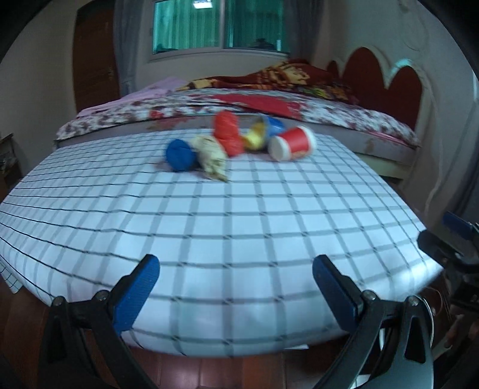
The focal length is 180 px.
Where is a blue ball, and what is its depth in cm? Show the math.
Position in the image: (180, 156)
Edge pixels: (168, 165), (191, 148)
Apparent size = √((191 - 168)² + (165 - 148)²) = 29 px
Actual size ≈ 5.0 cm
Distance from the camera = focal length · actual size / apparent size = 180 · 5.0 / 29 = 31.0 cm
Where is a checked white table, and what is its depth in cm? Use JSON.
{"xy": [239, 224], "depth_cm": 21.7}
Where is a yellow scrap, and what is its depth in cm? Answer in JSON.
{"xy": [254, 138], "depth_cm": 35.6}
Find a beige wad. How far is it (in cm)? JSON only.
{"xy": [211, 157], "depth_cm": 27.4}
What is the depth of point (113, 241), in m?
0.187
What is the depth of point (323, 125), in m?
0.574
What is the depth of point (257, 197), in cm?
25.9
